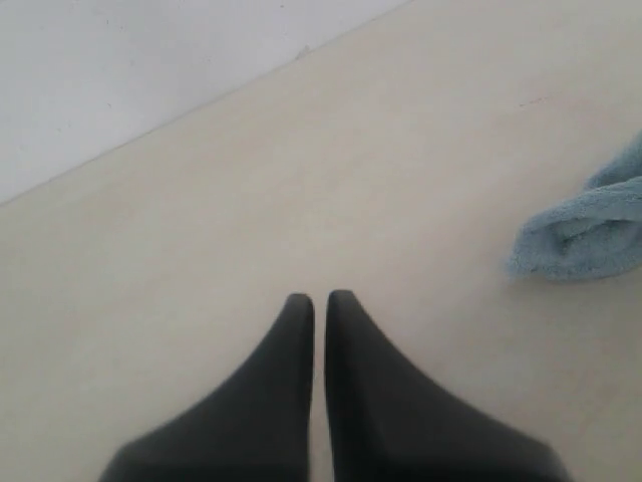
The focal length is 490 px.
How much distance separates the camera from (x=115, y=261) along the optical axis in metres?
0.431

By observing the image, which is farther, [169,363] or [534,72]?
[534,72]

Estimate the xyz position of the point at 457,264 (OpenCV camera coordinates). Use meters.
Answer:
(0.103, 0.034, 0.367)

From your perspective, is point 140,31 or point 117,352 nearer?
point 117,352

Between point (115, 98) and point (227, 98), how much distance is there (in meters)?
0.120

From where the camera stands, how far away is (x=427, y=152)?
0.447m

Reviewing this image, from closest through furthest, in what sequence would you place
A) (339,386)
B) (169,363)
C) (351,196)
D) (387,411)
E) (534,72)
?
1. (387,411)
2. (339,386)
3. (169,363)
4. (351,196)
5. (534,72)

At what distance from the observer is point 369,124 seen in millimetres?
489

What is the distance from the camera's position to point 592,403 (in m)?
0.288

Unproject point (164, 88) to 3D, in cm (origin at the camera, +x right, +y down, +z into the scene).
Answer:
(-16.2, -13.6, 52.0)

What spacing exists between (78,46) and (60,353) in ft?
0.877

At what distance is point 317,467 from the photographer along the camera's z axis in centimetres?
29.6

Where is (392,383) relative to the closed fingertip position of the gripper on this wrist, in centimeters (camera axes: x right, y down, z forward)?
(1.0, -0.7, -4.4)

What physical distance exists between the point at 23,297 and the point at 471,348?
365 millimetres

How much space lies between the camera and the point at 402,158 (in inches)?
17.66

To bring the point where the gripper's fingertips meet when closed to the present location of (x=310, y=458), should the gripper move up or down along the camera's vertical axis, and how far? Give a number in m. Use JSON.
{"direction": "down", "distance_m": 0.112}

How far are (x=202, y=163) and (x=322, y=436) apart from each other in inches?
11.59

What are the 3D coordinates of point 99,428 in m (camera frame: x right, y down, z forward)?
(-0.147, 0.141, 0.335)

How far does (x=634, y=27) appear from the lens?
0.502 metres

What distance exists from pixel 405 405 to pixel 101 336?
367mm

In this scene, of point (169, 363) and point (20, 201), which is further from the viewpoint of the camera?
point (20, 201)

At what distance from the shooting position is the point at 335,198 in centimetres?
43.1

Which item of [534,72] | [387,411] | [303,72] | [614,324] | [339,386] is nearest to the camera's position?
[387,411]

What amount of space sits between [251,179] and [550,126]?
27.3 centimetres

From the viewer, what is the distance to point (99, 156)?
20.88 inches

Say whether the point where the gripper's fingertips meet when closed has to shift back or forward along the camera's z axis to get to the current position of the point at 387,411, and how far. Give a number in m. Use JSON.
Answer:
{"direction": "back", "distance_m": 0.053}

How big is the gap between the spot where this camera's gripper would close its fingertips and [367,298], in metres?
0.246
